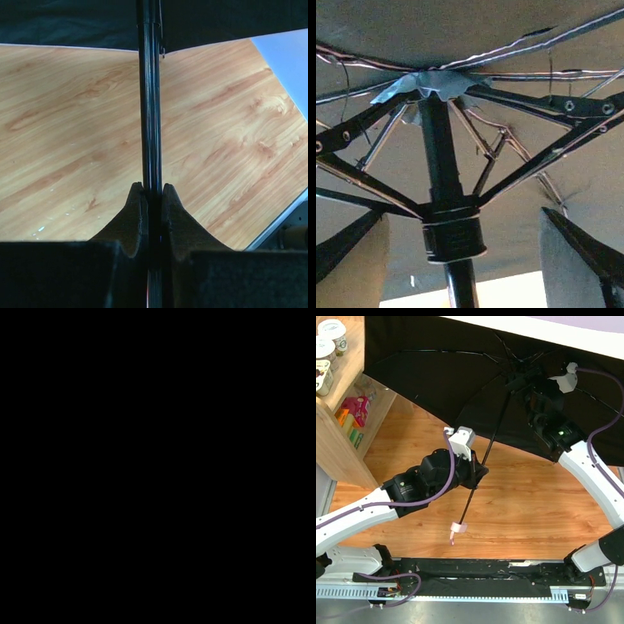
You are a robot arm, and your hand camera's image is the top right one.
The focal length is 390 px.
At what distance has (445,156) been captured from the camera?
0.163 m

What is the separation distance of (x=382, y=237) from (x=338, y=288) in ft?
0.158

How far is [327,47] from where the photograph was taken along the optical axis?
0.175 meters

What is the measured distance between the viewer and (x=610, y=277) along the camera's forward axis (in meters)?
0.081

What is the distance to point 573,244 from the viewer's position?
0.104 meters

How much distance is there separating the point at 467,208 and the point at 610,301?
0.082m

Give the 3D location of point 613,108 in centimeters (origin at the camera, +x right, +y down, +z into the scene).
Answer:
(5.1, -1.6, 14.0)

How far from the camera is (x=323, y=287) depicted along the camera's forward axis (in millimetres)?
82

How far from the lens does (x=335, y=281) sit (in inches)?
3.52

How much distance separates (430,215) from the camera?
14.9 centimetres

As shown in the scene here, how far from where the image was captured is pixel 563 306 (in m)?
0.108

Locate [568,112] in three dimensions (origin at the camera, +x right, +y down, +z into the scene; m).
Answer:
(0.037, -0.016, 0.149)

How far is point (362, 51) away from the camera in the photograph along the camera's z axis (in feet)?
0.585

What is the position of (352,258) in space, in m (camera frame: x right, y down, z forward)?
(-0.031, 0.028, 0.102)
